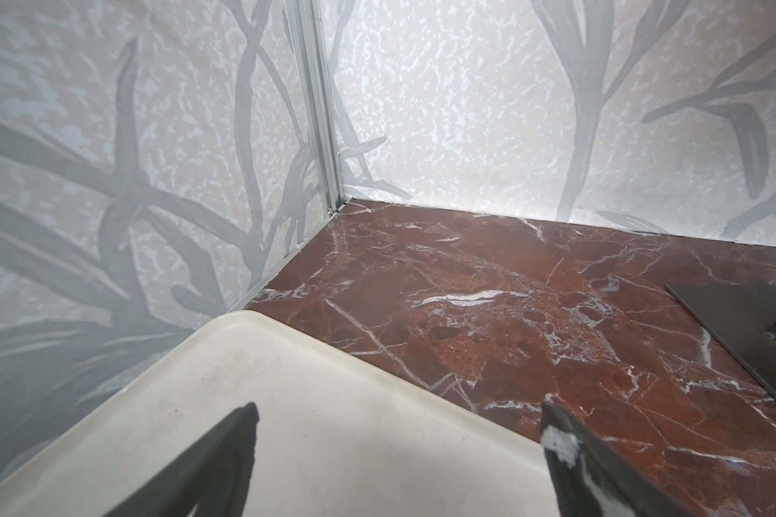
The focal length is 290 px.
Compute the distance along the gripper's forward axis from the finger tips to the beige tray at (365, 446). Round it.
Estimated 0.05 m.
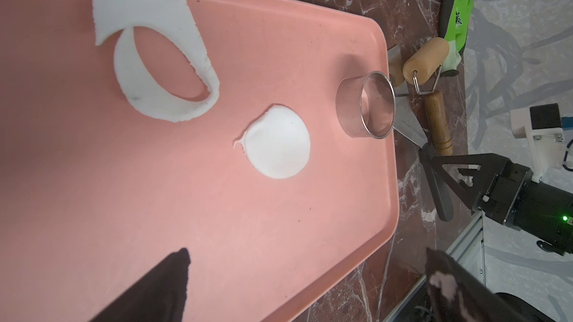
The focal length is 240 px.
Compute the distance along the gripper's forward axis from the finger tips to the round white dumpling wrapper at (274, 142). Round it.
Estimated 0.12 m.
